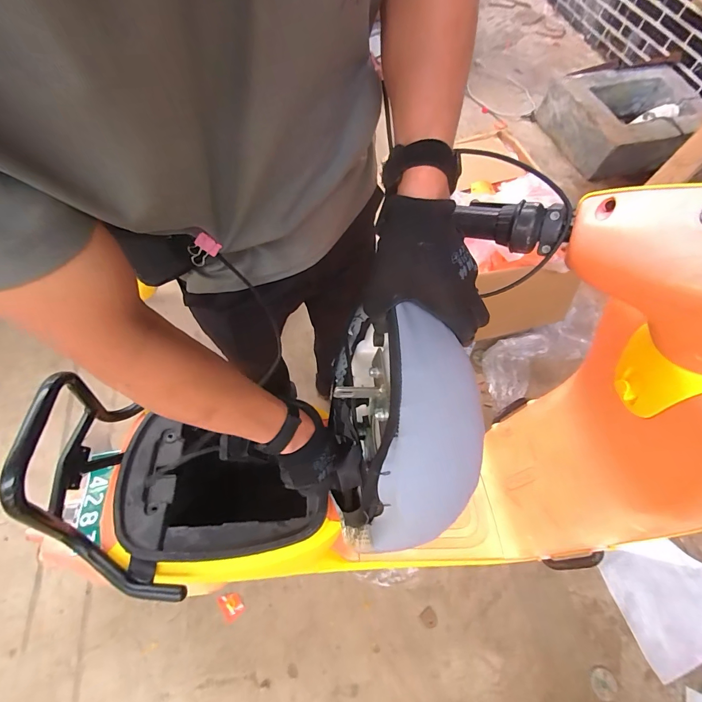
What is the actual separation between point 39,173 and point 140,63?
0.078 m

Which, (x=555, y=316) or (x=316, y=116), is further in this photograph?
(x=555, y=316)

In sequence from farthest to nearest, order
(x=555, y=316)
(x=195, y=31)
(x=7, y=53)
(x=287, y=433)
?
(x=555, y=316) > (x=287, y=433) > (x=195, y=31) > (x=7, y=53)

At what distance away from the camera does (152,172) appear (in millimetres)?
214

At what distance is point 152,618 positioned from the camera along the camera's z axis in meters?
0.991

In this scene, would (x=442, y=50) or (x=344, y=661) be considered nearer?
(x=442, y=50)

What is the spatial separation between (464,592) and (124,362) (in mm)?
1146

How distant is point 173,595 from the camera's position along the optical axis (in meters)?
0.464

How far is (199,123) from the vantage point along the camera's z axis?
213 millimetres

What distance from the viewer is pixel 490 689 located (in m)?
0.943

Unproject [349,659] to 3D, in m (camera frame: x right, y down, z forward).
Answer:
(-0.005, 0.821, 0.967)

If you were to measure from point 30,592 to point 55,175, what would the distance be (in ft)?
4.394

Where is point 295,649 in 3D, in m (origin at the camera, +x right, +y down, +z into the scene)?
(-0.147, 0.795, 0.968)

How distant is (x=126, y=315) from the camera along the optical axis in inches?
10.40

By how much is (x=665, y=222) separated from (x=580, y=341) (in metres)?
1.226

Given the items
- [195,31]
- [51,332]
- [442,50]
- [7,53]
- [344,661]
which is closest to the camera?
[7,53]

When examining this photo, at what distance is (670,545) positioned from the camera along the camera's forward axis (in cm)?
110.7

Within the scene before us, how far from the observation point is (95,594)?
3.356 ft

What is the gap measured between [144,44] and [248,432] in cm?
33.0

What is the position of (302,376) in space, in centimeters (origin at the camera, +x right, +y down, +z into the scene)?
(-17.2, 8.8, 126.2)

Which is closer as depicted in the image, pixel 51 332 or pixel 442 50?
pixel 51 332

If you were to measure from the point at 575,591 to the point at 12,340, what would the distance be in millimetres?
1936

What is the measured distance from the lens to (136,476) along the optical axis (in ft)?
1.773
